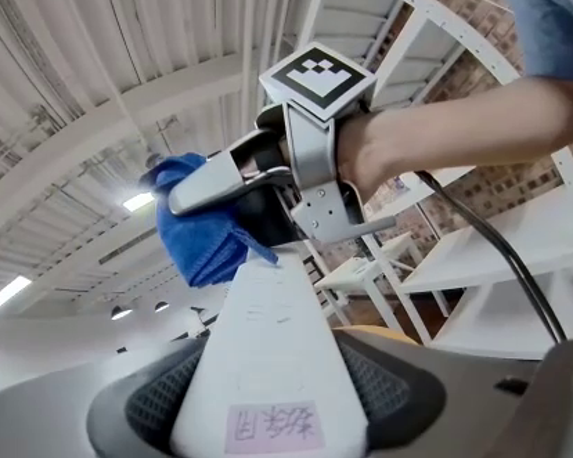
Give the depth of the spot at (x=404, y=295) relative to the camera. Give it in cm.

121.8cm

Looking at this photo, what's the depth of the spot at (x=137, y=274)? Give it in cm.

357.9cm

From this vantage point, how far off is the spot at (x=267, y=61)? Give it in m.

1.694m

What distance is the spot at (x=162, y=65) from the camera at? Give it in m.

1.316m

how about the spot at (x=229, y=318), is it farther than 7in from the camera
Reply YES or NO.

NO

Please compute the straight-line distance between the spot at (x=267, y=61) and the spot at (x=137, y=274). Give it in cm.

427.5cm

